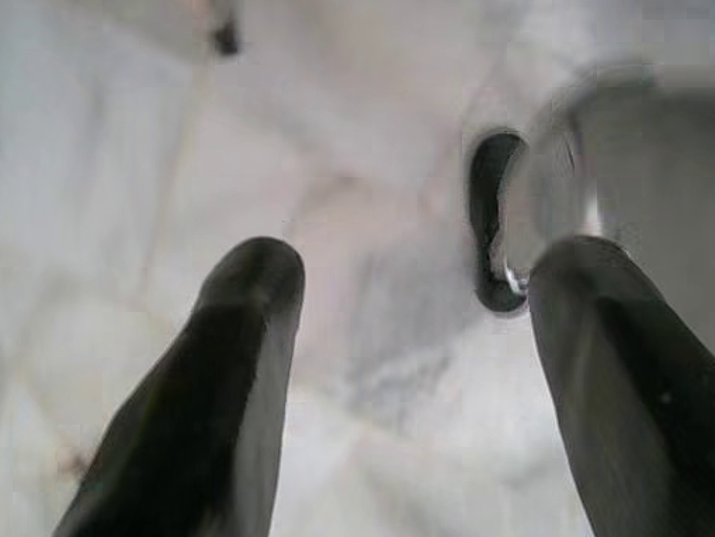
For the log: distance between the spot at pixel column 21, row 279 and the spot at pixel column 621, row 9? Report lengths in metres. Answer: 0.716 m.
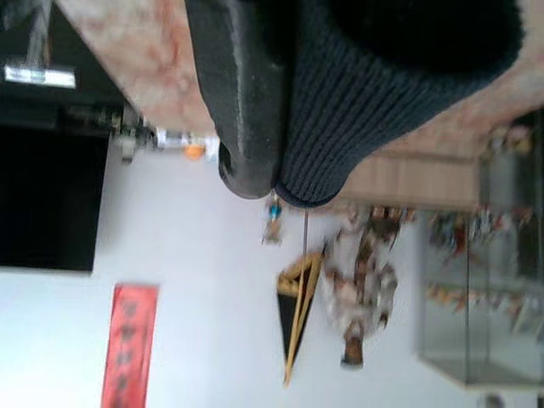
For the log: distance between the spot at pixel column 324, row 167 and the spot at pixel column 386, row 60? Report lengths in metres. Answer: 0.026 m.
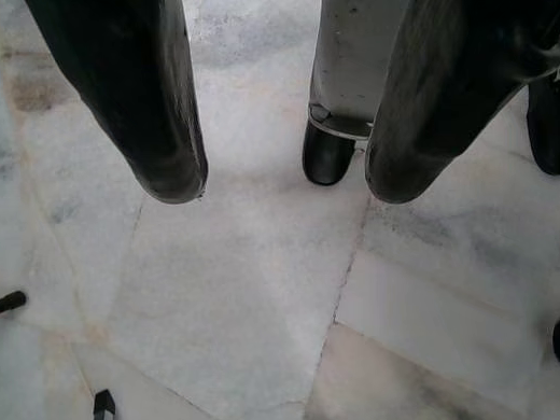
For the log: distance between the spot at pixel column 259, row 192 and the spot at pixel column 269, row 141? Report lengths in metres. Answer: 0.073 m.
